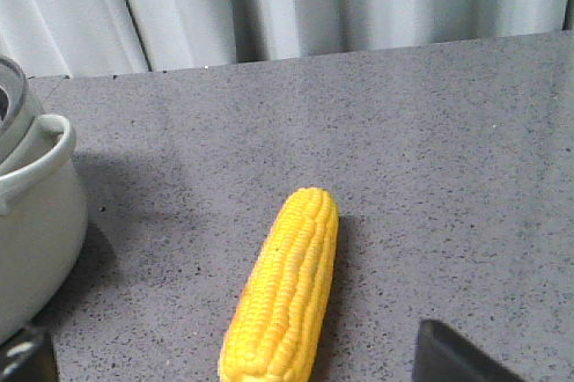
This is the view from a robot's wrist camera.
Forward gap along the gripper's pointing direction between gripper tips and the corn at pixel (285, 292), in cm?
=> Something like 17.6 centimetres.
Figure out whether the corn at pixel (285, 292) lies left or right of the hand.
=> Right!
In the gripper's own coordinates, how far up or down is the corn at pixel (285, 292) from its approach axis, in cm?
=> Move 8.1 centimetres down.
